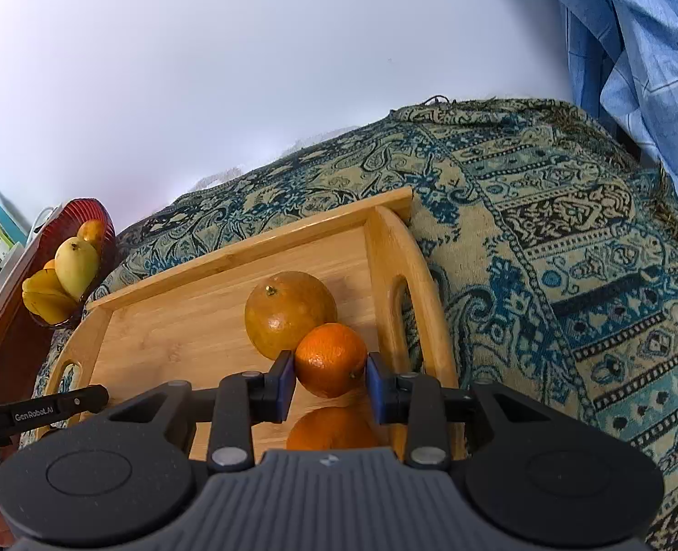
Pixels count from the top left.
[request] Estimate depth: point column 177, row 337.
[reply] I'd say 26.1 cm.
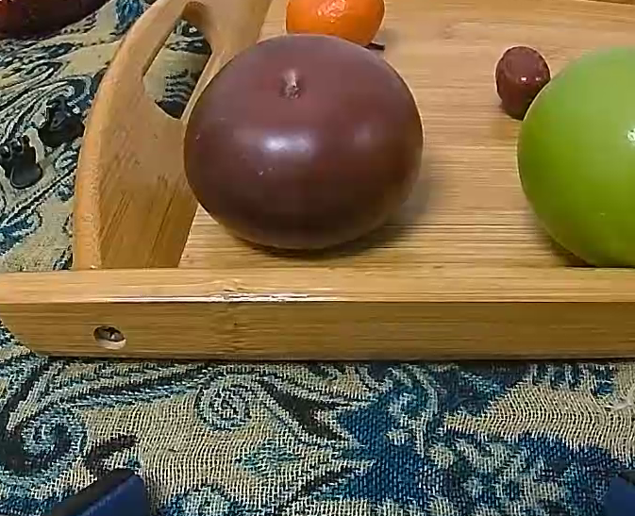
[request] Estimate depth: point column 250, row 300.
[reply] I'd say 15.8 cm.
